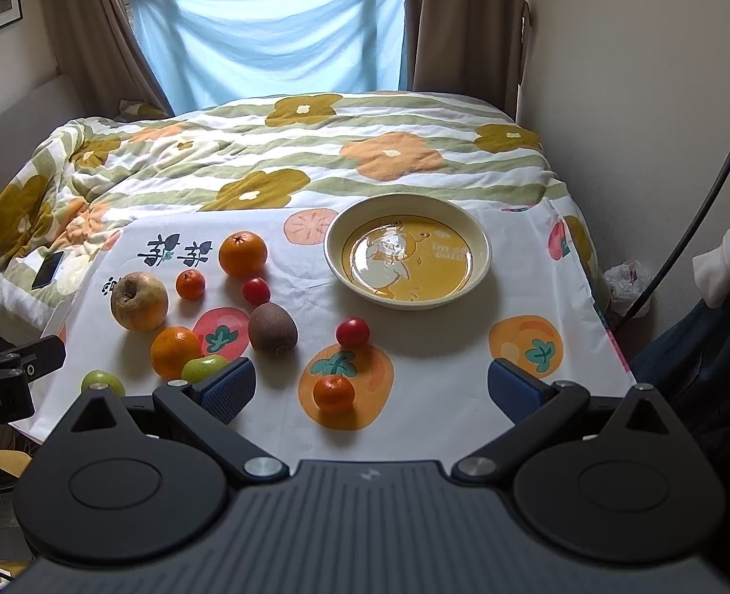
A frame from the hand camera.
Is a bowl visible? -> Yes
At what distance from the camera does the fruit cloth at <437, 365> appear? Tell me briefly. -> About 0.358 meters from the camera.
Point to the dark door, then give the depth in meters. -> I can't find the dark door in this picture.
